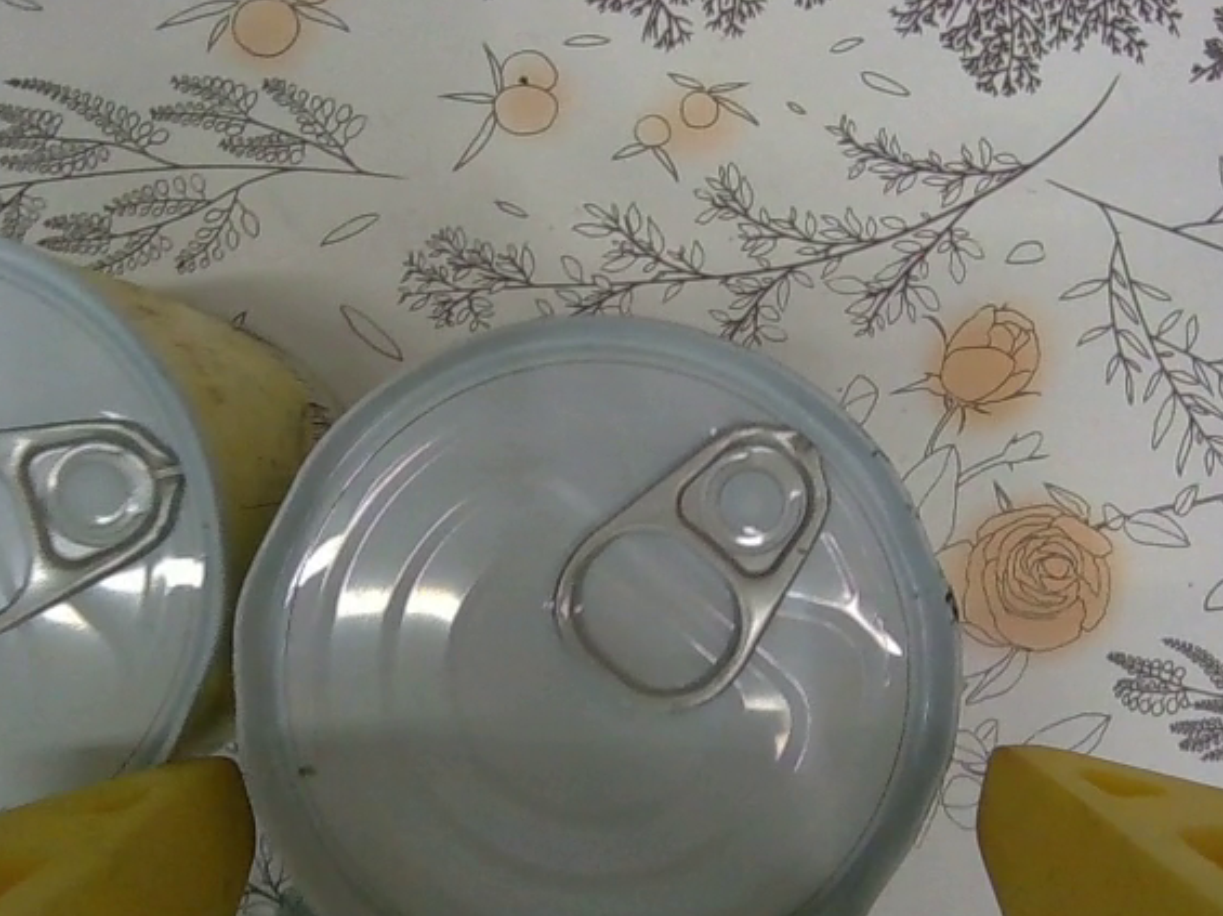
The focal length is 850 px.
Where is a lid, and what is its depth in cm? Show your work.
Location: (596, 668)
Endpoints: (237, 656), (955, 656)
Span in the image = 955 - 237 = 718 px
True span ≈ 7.6 cm
Distance from the camera = focal length × true span / span in the image = 850 × 7.6 / 718 = 9.0 cm
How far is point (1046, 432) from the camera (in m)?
0.149
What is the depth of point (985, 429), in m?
0.149
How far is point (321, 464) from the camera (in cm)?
8.8
